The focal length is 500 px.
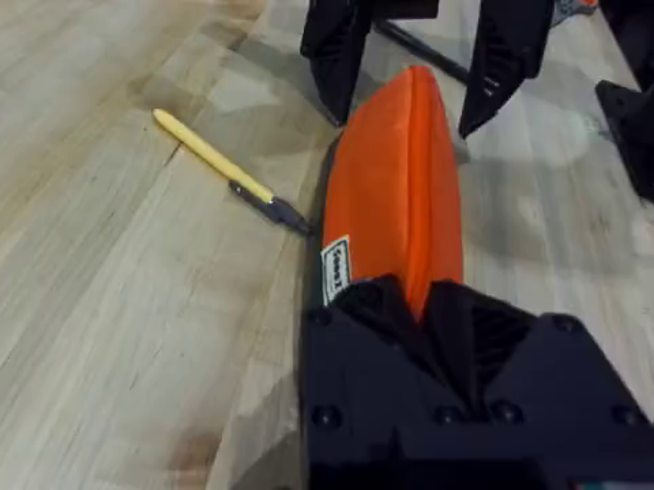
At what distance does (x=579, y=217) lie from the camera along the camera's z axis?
423mm

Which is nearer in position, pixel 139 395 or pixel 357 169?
pixel 139 395

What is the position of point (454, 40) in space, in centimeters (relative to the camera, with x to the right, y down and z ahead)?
(14.4, -23.4, 58.1)

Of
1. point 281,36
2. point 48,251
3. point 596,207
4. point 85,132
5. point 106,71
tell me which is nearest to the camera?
point 48,251

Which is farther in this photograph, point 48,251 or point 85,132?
point 85,132

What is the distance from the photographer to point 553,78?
58.8 cm

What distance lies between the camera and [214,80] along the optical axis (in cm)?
40.0

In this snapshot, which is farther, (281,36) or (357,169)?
(281,36)

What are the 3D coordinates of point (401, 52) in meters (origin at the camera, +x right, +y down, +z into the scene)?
(0.076, -0.201, 0.526)

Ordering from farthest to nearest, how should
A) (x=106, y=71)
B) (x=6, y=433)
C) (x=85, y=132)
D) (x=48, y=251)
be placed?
1. (x=106, y=71)
2. (x=85, y=132)
3. (x=48, y=251)
4. (x=6, y=433)

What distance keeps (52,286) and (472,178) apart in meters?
0.318

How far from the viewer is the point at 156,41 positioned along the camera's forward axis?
414 millimetres

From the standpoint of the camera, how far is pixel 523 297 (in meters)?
0.342

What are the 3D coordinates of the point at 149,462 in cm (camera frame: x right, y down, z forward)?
(-7.7, 9.4, 20.8)

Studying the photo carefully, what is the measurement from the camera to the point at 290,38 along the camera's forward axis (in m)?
0.480

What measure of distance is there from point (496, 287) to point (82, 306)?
0.255 m

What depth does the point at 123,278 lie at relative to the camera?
261 mm

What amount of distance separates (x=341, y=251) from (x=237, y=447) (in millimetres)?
103

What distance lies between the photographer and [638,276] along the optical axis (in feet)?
1.285

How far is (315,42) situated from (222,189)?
14.9 cm

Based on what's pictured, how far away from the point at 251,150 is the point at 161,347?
0.557ft

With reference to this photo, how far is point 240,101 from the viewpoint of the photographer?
393 mm

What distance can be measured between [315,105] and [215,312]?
0.224 meters
